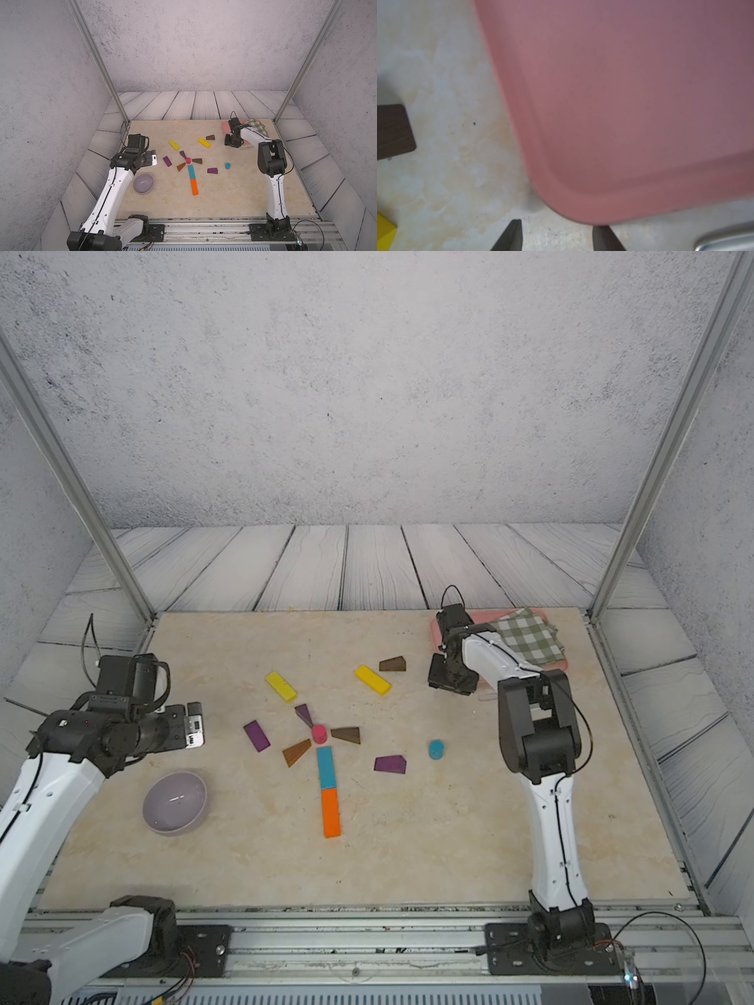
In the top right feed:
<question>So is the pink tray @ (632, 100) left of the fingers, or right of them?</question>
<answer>right</answer>
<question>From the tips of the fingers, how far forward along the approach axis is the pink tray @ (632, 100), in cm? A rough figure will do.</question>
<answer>2 cm</answer>
